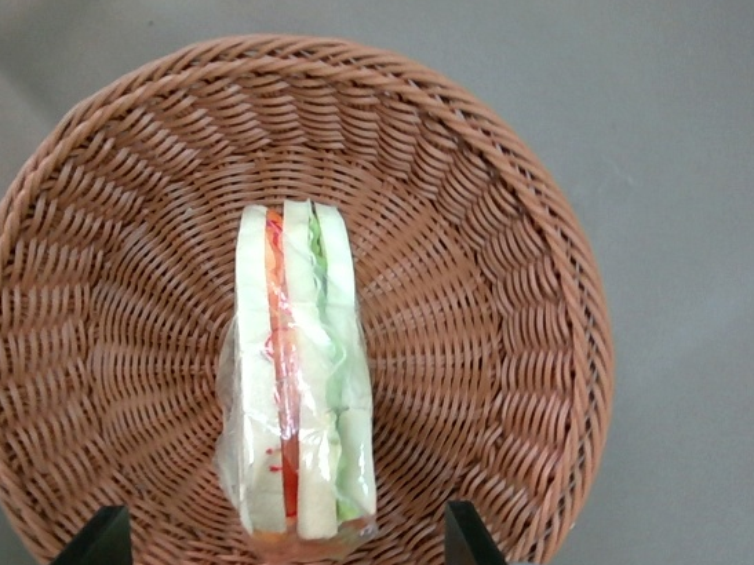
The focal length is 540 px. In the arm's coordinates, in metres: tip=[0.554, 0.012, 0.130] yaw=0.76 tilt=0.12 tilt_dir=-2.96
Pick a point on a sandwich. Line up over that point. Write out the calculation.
Sandwich: pixel (295, 376)
Spot straight below the gripper: (289, 473)
Gap right in the image ≈ 0.001 m
Gap up in the image ≈ 0.028 m
Image right, in the arm's axes = (cos(yaw), sin(yaw)) = (cos(0.76), sin(0.76)) = (0.725, 0.689)
Image up, in the arm's axes = (-sin(yaw), cos(yaw)) = (-0.689, 0.725)
Move = gap right × image right + gap up × image up = 0.001 × (0.725, 0.689) + 0.028 × (-0.689, 0.725) = (-0.019, 0.021) m
Target = tip + move = (0.554, 0.012) + (-0.019, 0.021) = (0.535, 0.033) m
Length of the move = √((-0.019)² + 0.021²) = 0.028 m
Lined up already (within 0.02 m)? 0.028 ≥ 0.02, so no
